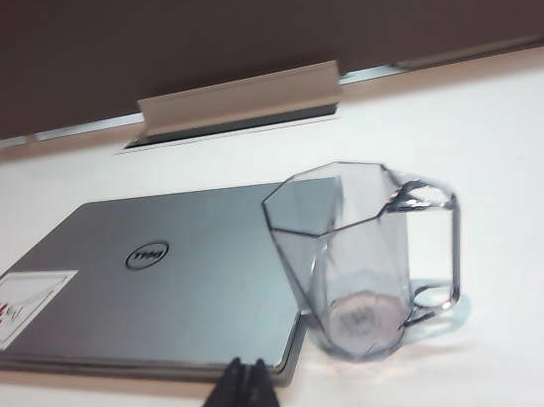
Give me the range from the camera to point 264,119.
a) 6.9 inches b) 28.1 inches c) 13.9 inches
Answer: b
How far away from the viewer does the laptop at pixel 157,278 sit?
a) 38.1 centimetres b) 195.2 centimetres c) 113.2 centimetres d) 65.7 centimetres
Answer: a
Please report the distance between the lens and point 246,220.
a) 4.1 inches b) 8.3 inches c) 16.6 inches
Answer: c
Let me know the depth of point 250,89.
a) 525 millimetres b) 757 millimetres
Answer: b
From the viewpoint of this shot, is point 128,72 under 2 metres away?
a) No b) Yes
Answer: b
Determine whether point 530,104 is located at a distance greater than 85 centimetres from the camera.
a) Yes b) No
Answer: b
